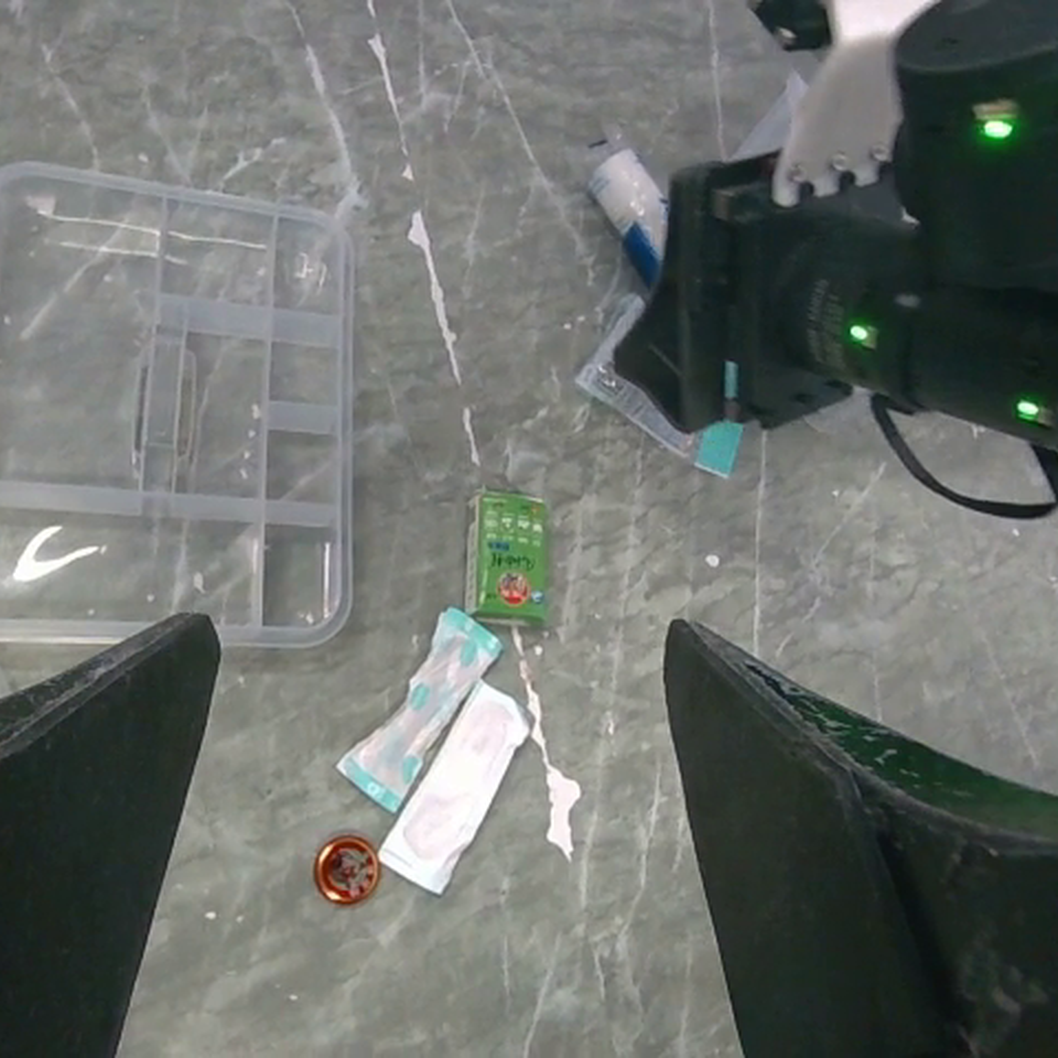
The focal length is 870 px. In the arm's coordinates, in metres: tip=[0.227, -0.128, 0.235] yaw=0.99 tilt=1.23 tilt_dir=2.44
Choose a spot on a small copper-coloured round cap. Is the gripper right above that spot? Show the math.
Small copper-coloured round cap: pixel (349, 865)
Where the gripper would land: (294, 757)
Offset right in the picture ≈ 0.023 m
Offset up in the picture ≈ -0.041 m
Picture right, in the arm's axes = (cos(yaw), sin(yaw)) = (cos(0.99), sin(0.99)) = (0.549, 0.836)
Picture up, in the arm's axes = (-sin(yaw), cos(yaw)) = (-0.836, 0.549)
Move = offset right * picture right + offset up * picture up = 0.023 * (0.549, 0.836) + (-0.041) * (-0.836, 0.549) = (0.047, -0.003) m
Goal = tip + move = (0.227, -0.128) + (0.047, -0.003) = (0.274, -0.131) m
Length of the move = sqrt(0.047^2 + (-0.003)^2) = 0.047 m
Lined up (within 0.02 m)? 0.047 >= 0.02, so no
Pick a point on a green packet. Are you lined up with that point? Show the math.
Green packet: pixel (505, 578)
Where the gripper would land: (294, 757)
Offset right in the picture ≈ 0.083 m
Offset up in the picture ≈ 0.078 m
Picture right, in the arm's axes = (cos(yaw), sin(yaw)) = (cos(0.99), sin(0.99)) = (0.549, 0.836)
Picture up, in the arm's axes = (-sin(yaw), cos(yaw)) = (-0.836, 0.549)
Move = offset right * picture right + offset up * picture up = 0.083 * (0.549, 0.836) + 0.078 * (-0.836, 0.549) = (-0.020, 0.112) m
Goal = tip + move = (0.227, -0.128) + (-0.020, 0.112) = (0.207, -0.016) m
Length of the move = sqrt((-0.020)^2 + 0.112^2) = 0.114 m
Lined up (within 0.02 m)? 0.114 >= 0.02, so no
